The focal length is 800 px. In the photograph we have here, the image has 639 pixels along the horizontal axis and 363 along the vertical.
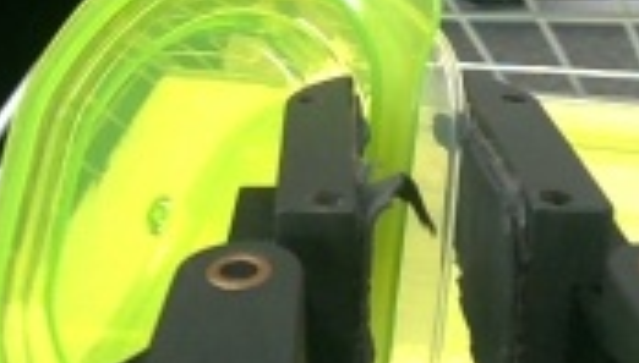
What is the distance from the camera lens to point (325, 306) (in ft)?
0.280

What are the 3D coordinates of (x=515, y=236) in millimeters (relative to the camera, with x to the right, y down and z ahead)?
(20, 6, 82)

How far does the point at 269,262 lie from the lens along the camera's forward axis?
79 mm

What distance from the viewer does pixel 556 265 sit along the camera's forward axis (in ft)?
0.267

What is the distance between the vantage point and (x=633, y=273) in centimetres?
7.4

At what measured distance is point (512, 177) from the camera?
0.289 feet

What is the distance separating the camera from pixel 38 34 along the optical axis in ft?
4.257

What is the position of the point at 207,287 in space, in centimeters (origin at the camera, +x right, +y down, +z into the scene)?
(-1.0, 1.0, 7.5)

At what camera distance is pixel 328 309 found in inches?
3.37

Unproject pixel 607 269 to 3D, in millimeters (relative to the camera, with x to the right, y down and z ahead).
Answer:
(27, 8, 76)

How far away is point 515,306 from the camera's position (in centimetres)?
8.3

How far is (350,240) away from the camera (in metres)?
0.084
